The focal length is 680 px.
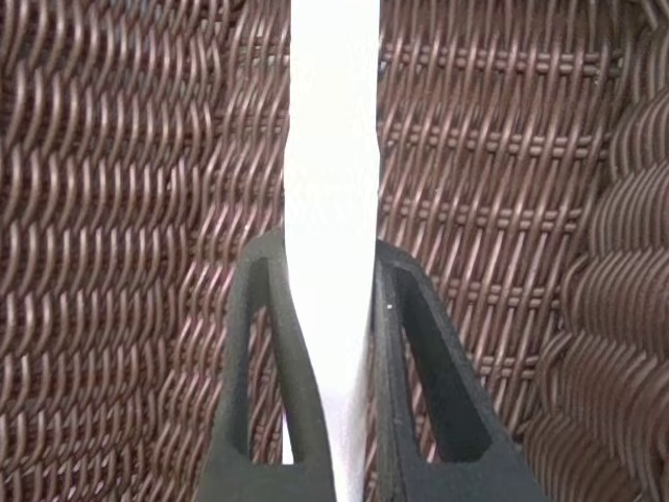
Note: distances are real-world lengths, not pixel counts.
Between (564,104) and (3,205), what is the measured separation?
0.157 metres

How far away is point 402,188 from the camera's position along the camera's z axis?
0.686 ft

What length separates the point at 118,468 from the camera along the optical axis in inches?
9.40

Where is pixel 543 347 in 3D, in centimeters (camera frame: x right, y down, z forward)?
(5.8, 2.7, 19.2)

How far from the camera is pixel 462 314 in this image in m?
0.200

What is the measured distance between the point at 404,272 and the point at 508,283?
81mm

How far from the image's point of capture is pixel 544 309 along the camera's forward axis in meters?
0.191

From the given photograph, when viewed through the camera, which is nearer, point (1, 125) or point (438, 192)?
point (1, 125)

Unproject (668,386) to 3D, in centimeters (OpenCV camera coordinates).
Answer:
(5.7, 2.3, 11.8)

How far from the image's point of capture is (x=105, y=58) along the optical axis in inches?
7.80

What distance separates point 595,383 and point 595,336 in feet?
0.043

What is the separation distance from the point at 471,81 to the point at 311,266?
0.108 meters

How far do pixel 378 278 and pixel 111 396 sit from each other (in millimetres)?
142

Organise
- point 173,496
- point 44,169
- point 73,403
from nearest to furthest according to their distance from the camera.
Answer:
point 44,169
point 73,403
point 173,496

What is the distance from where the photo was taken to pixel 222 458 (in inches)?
3.37

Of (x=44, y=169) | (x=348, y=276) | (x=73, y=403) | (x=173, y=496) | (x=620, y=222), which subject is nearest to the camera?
(x=348, y=276)

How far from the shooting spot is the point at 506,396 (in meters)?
0.194

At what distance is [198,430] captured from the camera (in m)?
0.233

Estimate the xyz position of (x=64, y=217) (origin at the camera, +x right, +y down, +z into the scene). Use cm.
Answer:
(-8.1, -1.0, 19.6)

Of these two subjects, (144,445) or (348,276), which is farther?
(144,445)

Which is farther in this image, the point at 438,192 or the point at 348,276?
the point at 438,192

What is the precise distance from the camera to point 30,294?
0.191 metres
